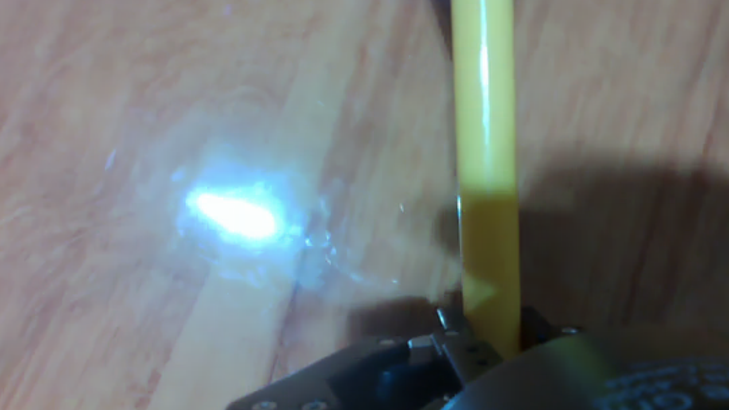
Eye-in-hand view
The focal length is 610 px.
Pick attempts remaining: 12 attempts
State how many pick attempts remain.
There are 12 attempts remaining.
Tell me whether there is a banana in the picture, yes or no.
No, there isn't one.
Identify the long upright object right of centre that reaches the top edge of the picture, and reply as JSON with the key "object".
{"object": "yellow rod"}
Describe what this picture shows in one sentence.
A dark gripper at the bottom edge holds or touches a shiny yellow rod above a wood-grain surface with a bright glare on it.
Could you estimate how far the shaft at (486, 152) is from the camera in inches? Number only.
7.2
